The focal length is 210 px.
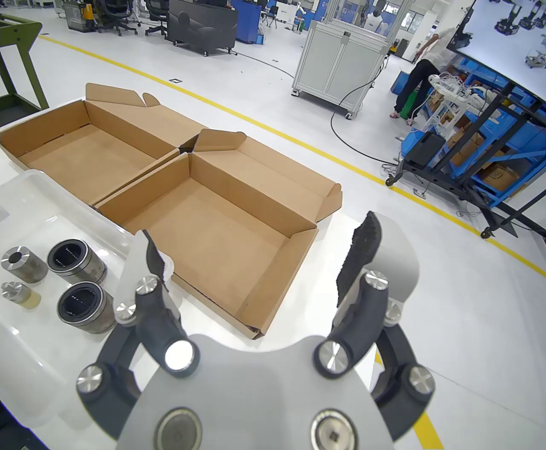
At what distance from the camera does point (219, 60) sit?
316.2 cm

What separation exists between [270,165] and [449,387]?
1.306 meters

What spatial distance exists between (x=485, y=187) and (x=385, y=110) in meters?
2.086

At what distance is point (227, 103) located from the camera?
7.080ft

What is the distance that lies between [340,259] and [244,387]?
43.4 cm

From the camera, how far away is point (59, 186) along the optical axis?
0.298 m

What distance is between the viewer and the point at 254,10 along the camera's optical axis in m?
3.908

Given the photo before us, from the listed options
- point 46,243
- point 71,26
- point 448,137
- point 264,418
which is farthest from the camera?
point 71,26

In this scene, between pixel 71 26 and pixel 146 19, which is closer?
pixel 71 26

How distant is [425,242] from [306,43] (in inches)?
97.41

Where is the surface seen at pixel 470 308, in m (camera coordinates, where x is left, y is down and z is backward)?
(-1.301, 0.569, -1.175)

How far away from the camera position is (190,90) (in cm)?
218.3

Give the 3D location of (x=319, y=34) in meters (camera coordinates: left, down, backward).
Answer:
(-0.625, -2.076, -2.186)

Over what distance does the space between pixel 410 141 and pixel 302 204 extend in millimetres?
2366

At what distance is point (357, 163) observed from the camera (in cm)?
194.5

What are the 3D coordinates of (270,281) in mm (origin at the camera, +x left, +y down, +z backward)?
(-9, 108, -349)

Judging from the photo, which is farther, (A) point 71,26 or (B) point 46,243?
(A) point 71,26

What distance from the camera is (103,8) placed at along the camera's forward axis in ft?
9.018

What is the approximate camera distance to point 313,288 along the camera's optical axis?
39.4cm

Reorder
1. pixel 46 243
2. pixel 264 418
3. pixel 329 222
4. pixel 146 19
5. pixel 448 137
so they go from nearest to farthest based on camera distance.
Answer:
pixel 264 418, pixel 46 243, pixel 329 222, pixel 448 137, pixel 146 19

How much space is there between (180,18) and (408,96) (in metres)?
3.735

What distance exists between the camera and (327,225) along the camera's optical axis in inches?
19.59

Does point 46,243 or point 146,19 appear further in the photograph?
point 146,19
